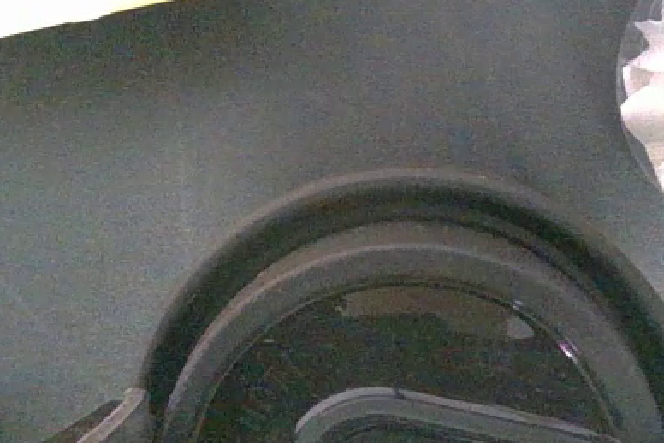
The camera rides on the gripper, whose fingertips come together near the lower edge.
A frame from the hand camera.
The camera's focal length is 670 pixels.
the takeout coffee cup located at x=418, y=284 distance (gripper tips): 2.3 cm
